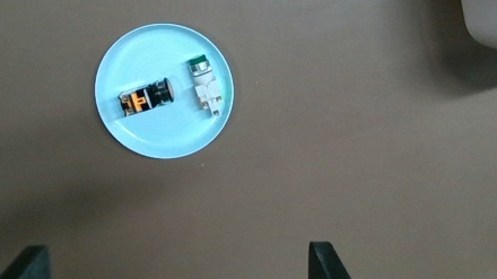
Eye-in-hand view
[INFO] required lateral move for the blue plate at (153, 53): left
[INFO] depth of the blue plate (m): 0.59
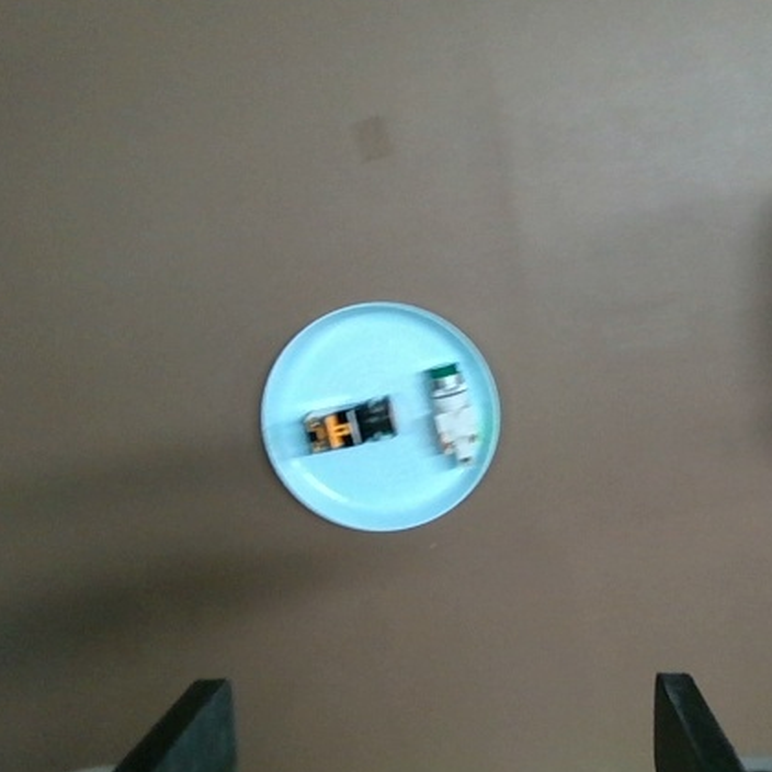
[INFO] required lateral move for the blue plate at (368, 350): left
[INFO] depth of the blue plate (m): 0.57
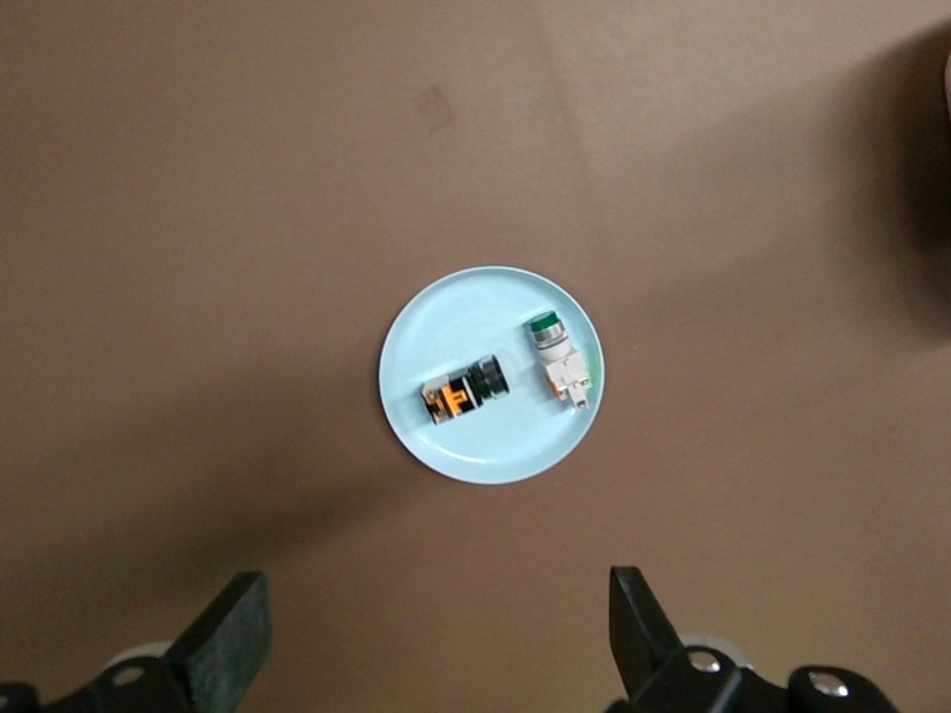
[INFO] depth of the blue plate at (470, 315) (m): 0.47
